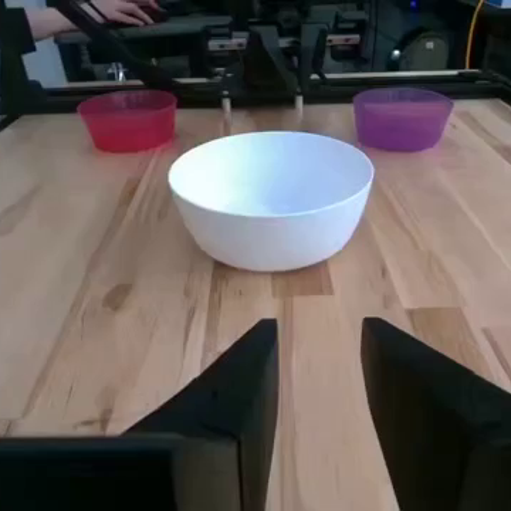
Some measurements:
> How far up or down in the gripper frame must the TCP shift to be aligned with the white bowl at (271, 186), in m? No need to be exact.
0.03 meters down.
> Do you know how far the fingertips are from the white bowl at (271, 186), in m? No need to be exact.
0.33 meters.
